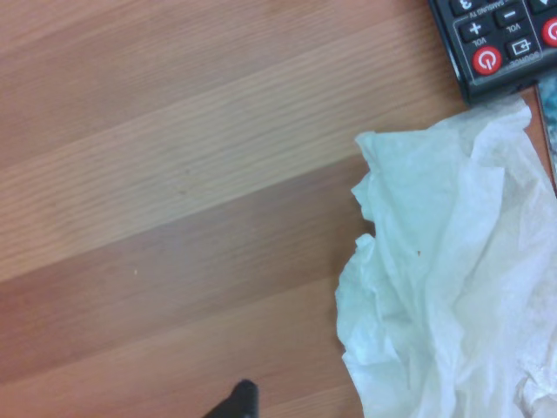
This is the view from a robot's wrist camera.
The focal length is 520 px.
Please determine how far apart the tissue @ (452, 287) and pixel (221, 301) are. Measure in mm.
96 millimeters
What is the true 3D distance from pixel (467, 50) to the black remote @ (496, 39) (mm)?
10 millimeters
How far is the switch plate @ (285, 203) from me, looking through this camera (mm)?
not in this picture
